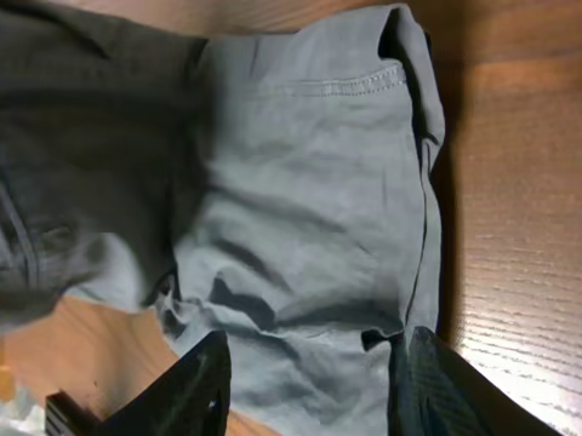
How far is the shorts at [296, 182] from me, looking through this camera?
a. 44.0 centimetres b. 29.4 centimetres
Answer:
b
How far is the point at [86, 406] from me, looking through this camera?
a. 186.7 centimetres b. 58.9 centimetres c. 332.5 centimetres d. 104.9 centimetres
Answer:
b
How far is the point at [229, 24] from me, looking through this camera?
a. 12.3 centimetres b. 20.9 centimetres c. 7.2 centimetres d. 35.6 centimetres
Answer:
d
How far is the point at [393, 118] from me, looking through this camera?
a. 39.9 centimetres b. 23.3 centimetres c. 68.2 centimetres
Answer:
b
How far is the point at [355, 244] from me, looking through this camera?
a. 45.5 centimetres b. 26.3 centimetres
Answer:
b
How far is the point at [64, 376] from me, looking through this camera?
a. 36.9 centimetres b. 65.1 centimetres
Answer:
b
